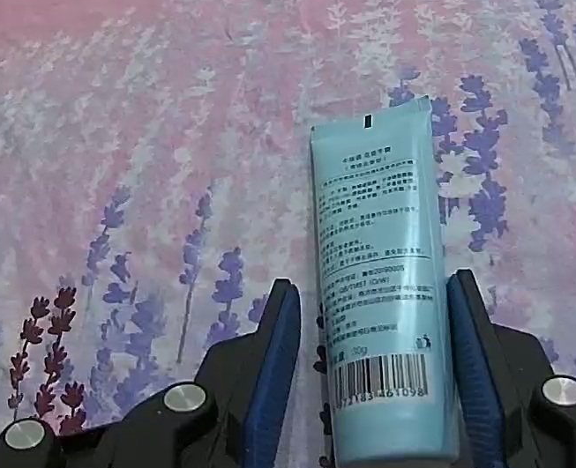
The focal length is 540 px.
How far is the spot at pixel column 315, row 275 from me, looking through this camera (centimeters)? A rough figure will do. 14
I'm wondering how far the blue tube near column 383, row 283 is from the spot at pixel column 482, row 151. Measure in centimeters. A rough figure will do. 6
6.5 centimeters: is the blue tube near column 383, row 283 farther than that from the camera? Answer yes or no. Yes.
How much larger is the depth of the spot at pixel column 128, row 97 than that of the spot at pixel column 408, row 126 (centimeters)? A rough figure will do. 6
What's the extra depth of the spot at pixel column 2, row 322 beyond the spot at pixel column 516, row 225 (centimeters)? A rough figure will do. 3
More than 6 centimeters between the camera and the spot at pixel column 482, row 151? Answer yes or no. Yes.
